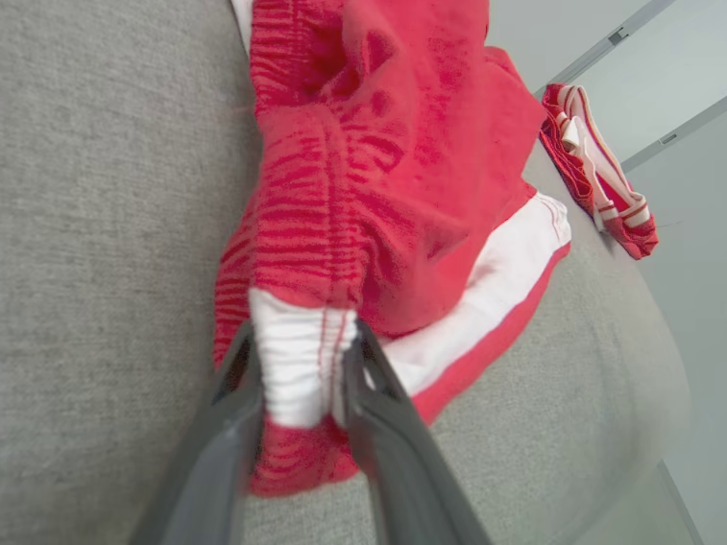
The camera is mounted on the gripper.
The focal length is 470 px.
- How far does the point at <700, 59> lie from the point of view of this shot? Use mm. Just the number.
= 1255
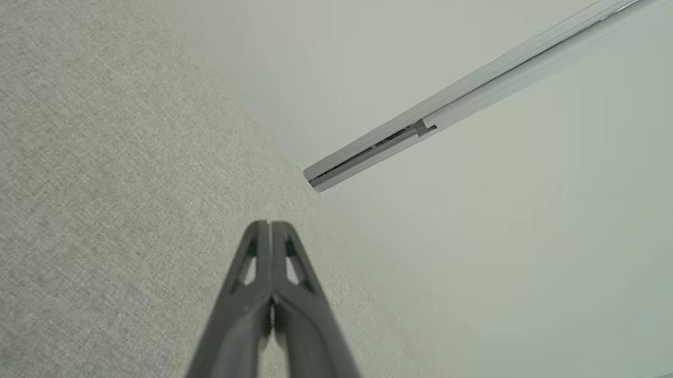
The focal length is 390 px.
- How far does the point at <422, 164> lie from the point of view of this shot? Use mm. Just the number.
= 837
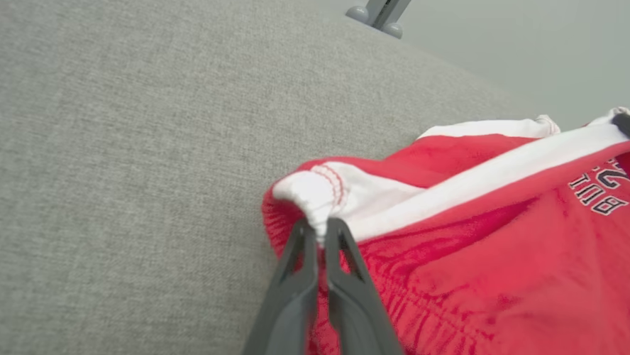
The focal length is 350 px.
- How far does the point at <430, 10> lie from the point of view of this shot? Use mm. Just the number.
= 639
